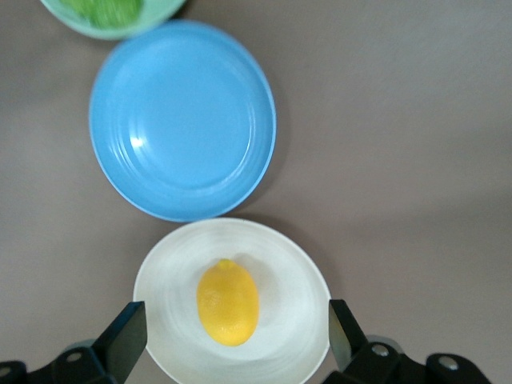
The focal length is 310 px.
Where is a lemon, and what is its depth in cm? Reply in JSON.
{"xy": [228, 303], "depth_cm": 29.6}
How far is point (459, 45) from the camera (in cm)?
28.5
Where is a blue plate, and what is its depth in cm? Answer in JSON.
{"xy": [182, 114], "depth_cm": 32.9}
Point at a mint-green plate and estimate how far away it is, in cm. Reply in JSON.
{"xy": [157, 12], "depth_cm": 30.3}
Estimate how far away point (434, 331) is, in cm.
33.7
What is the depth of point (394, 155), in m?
0.311
